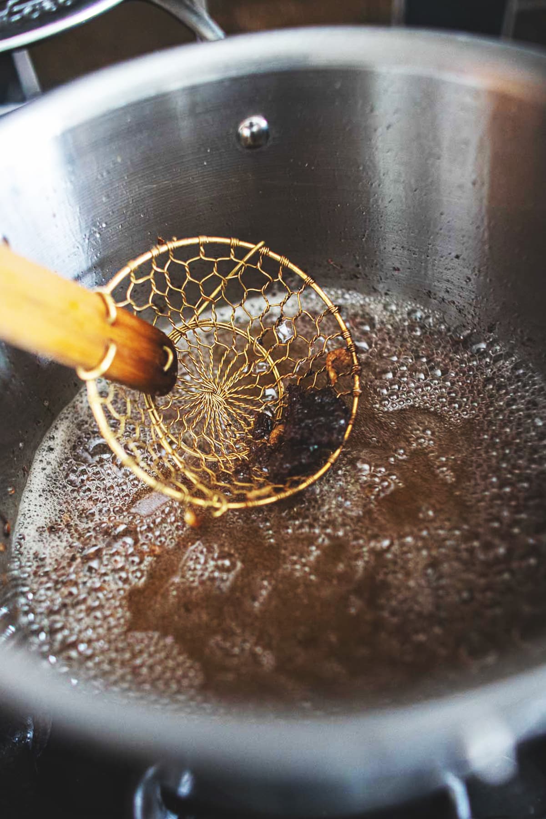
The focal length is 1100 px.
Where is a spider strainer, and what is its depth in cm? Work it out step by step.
Location: (224, 368)
Edge pixels: (185, 501), (261, 243)
Span in pixels = √((261 − 185)² + (501 − 243)²) = 269 px
Actual span ≈ 11.9 cm
Distance from the camera = focal length × actual span / span in pixels = 1100 × 11.9 / 269 = 48.7 cm
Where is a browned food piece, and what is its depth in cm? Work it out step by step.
Location: (303, 434)
Edge pixels: (267, 477), (336, 395)
Span in pixels = √((336 − 267)² + (477 − 395)²) = 107 px
Actual span ≈ 4.3 cm
Distance from the camera = focal length × actual span / span in pixels = 1100 × 4.3 / 107 = 44.2 cm
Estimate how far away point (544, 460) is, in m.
0.439
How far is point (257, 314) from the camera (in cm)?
52.1
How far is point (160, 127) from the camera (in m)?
0.453
